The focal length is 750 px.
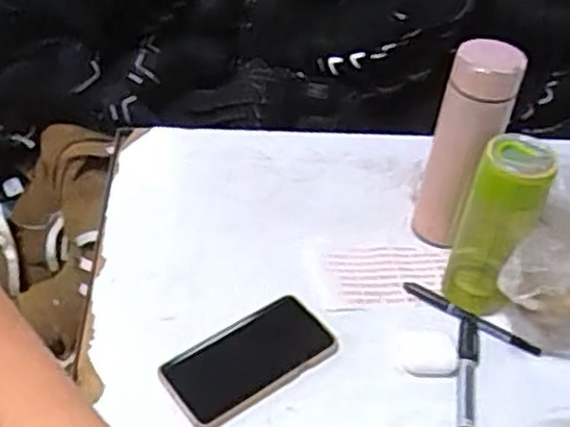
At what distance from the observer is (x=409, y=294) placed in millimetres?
814

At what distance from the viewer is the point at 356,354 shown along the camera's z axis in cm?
74.7

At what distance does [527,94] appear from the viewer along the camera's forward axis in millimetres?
1915

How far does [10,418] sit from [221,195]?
59.8cm

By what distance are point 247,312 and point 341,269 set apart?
123 millimetres

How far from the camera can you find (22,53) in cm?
184.5

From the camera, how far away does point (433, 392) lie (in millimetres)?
722

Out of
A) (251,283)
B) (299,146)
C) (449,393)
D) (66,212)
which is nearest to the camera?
(449,393)

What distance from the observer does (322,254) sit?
2.754 feet

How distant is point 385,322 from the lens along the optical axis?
775 mm

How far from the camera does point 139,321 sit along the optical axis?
754 millimetres

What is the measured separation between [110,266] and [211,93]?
0.88 meters

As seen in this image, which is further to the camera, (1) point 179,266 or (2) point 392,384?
(1) point 179,266

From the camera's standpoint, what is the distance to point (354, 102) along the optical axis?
5.492ft

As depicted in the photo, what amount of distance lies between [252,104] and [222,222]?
797 mm

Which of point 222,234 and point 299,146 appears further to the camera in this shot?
point 299,146

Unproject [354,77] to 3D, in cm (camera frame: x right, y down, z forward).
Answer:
(16.2, -32.1, 177.6)

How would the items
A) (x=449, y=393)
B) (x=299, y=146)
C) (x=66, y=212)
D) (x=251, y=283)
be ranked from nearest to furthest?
(x=449, y=393) → (x=251, y=283) → (x=299, y=146) → (x=66, y=212)

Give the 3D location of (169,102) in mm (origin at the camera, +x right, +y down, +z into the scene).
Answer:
(-260, -248, 1661)

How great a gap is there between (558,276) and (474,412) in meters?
0.14

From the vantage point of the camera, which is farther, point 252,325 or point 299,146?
point 299,146

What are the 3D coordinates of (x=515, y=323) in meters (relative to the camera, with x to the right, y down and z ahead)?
(0.231, 0.110, 0.786)

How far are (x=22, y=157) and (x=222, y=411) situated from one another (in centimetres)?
139.1
